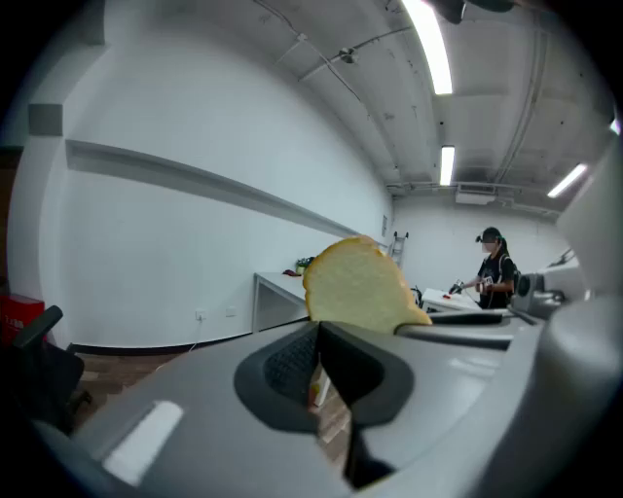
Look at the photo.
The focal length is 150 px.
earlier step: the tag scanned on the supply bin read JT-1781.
> the depth at the spot at pixel (222, 304)? No need to be exact.
4 feet.
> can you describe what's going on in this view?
a gripper with dark fingertips is in the foreground, with a pale slice of something bread-like right at its tips. behind it is a plain white room with a table along the wall and long ceiling lights. off to the right, someone in a dark cap and dark clothes is standing by a white table.
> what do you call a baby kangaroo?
a joey
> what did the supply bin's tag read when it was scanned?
the tag on the supply bin read JT-1781.
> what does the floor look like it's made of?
it looks like brown wood or wood-style planks.
> From the camera, how far is the spot at pixel (367, 226)? No need to be exact.
9 feet.
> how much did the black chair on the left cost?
i can't tell its price from a photo.
